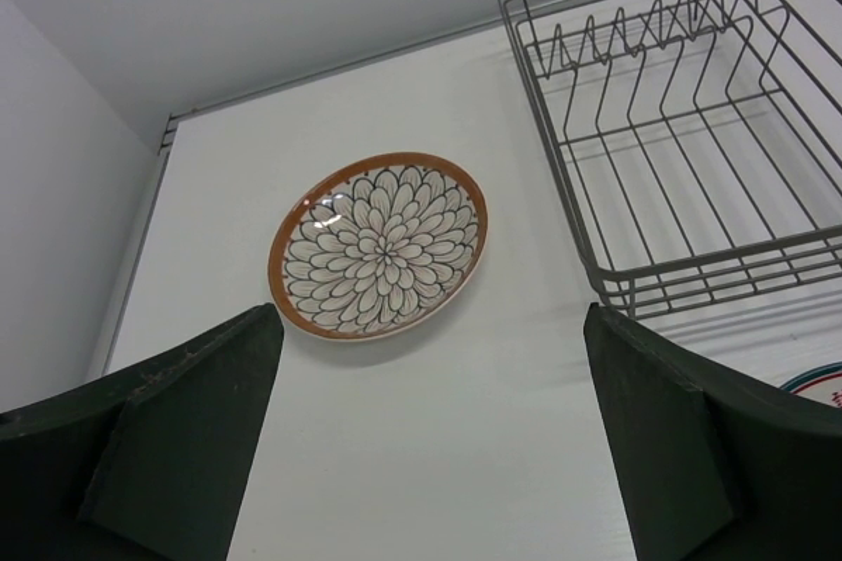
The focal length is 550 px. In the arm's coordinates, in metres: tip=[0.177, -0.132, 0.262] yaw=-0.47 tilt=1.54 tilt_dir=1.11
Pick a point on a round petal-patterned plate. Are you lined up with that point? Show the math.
Round petal-patterned plate: pixel (383, 242)
Where the gripper would land if lowered vertically: (525, 528)
Gap right in the image ≈ -0.112 m
Gap up in the image ≈ 0.251 m
Image right, in the arm's axes = (cos(yaw), sin(yaw)) = (cos(-0.47), sin(-0.47)) = (0.892, -0.453)
Image up, in the arm's axes = (-sin(yaw), cos(yaw)) = (0.453, 0.892)
Move = gap right × image right + gap up × image up = -0.112 × (0.892, -0.453) + 0.251 × (0.453, 0.892) = (0.014, 0.275) m
New position = tip + move = (0.177, -0.132) + (0.014, 0.275) = (0.191, 0.143) m
Length of the move = √(0.014² + 0.275²) = 0.275 m
Lined up (within 0.02 m)? 0.275 ≥ 0.02, so no
